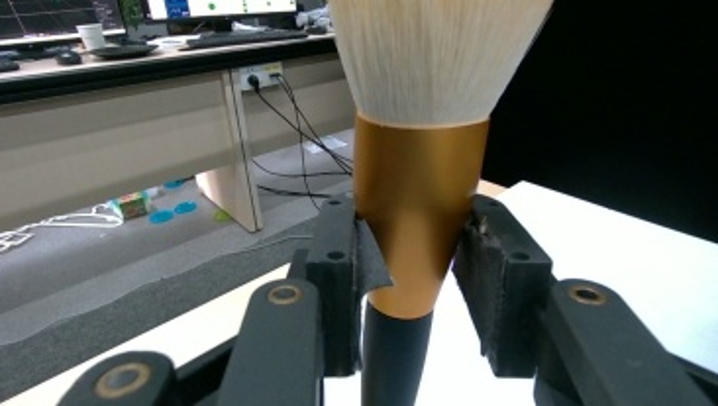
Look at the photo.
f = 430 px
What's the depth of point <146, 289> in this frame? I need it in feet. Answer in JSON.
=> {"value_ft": 4.9}
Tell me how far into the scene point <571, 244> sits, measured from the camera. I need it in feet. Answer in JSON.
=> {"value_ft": 1.6}
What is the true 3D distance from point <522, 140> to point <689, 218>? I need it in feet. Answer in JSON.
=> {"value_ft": 1.7}
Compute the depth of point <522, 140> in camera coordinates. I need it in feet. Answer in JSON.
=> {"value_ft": 3.9}
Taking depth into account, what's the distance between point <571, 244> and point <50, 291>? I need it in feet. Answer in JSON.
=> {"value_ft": 5.6}
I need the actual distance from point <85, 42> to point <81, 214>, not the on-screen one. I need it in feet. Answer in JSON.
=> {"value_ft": 3.0}
